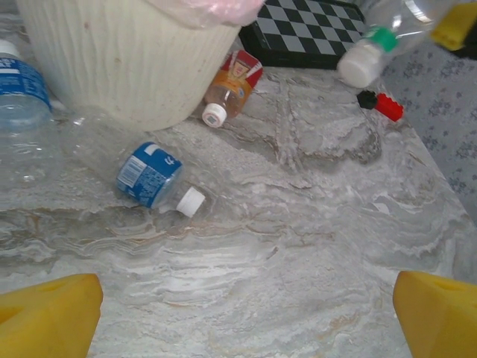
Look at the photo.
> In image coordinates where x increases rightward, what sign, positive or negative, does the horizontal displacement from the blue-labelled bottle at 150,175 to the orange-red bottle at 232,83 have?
Positive.
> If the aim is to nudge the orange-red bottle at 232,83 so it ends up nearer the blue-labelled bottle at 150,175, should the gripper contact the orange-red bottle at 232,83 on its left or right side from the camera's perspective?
Right.
